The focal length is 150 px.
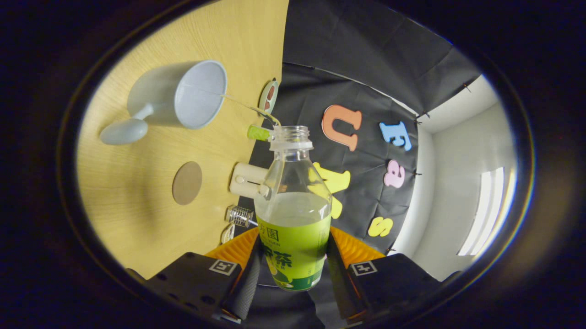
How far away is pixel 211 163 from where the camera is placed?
16.17 inches

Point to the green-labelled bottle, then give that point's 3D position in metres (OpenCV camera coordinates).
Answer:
[294, 214], at (-0.002, 0.035, 0.089)

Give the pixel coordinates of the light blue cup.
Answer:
[183, 93]

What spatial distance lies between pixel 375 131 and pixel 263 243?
1.093 m

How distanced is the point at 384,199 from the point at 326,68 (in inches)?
47.19

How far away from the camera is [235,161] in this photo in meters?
0.646

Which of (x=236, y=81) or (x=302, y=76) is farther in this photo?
(x=302, y=76)

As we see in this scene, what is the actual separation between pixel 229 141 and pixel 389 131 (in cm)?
110.6

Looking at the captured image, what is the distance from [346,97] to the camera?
890 mm

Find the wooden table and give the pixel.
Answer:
(137,201)

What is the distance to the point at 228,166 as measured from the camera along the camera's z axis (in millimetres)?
576

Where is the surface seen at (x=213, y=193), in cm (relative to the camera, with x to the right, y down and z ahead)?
(-30.9, 11.2, 47.1)

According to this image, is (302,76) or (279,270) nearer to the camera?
(279,270)

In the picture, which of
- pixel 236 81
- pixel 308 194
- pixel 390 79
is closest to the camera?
pixel 308 194

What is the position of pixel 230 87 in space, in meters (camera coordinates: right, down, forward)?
(-0.196, -0.274, 0.340)

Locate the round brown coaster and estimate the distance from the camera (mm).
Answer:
(187, 183), 290 mm

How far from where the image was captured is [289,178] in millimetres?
98

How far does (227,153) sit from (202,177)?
0.613ft

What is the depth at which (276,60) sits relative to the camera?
596 mm

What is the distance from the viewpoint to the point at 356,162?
910 mm

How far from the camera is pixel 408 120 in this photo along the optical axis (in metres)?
1.015
